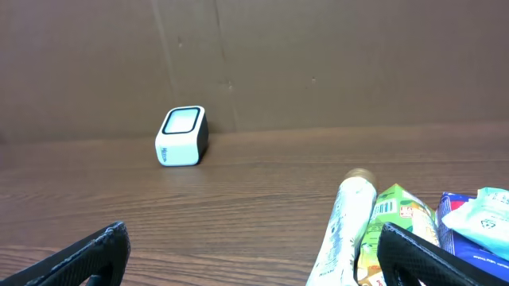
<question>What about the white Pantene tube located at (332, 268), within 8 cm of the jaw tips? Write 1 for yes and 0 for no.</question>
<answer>0</answer>
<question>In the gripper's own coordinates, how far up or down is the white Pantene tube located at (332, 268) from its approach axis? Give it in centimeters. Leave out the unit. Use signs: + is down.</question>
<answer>13.1</answer>
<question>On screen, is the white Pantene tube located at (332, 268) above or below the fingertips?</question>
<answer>below</answer>
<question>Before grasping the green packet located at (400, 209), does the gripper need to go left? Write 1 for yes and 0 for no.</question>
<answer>0</answer>
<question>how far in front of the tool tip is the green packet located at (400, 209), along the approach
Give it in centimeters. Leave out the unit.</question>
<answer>15.0</answer>
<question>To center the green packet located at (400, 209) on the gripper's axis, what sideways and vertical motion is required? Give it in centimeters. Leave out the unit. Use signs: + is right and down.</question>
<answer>(15.9, 11.0)</answer>
